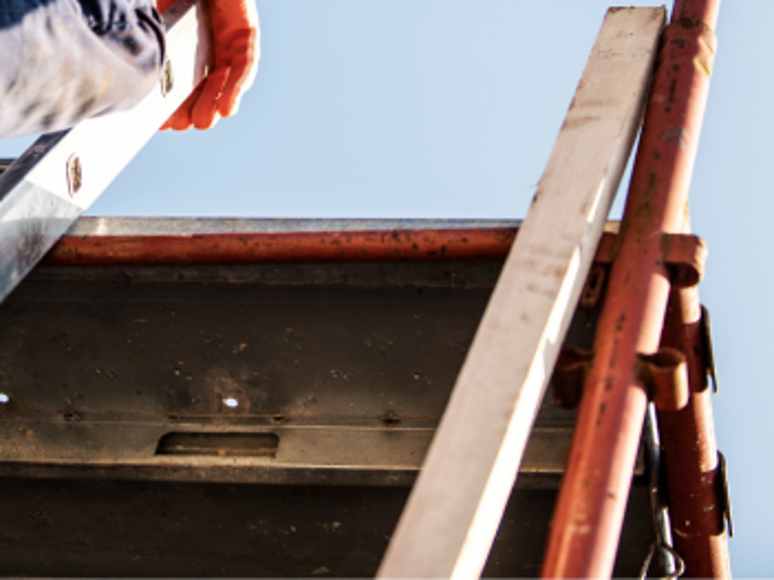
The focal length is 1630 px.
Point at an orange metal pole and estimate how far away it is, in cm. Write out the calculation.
Location: (693, 450)
Edge pixels: (684, 285), (704, 576)
Span in the image = √((704 - 684)² + (576 - 285)²) = 292 px
True span ≈ 23.6 cm
Distance from the camera = focal length · true span / span in the image = 1630 · 23.6 / 292 = 131.7 cm
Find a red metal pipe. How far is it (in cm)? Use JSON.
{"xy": [190, 248], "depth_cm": 137.7}
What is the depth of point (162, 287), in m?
1.409
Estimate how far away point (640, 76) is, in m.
1.352
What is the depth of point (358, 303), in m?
1.381
